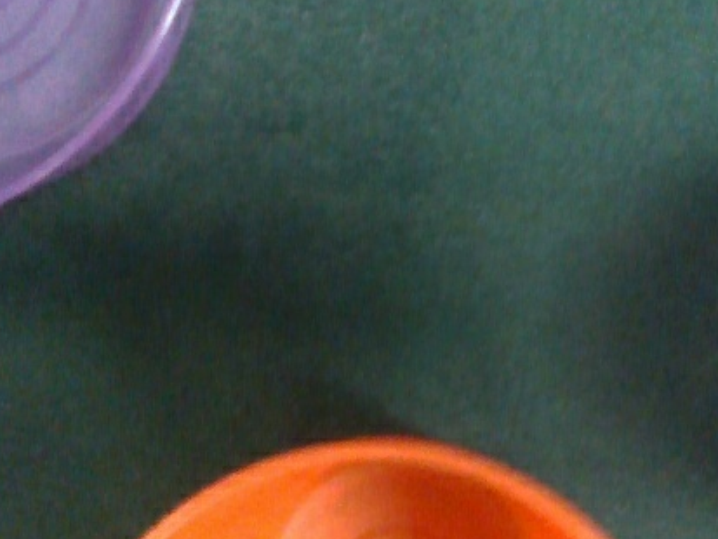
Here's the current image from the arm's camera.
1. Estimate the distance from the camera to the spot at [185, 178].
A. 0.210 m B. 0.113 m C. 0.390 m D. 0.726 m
A
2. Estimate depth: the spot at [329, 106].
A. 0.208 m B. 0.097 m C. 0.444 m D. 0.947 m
A
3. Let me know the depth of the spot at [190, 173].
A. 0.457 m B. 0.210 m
B
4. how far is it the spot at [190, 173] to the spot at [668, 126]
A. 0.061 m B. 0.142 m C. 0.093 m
C
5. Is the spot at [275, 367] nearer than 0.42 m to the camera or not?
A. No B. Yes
B
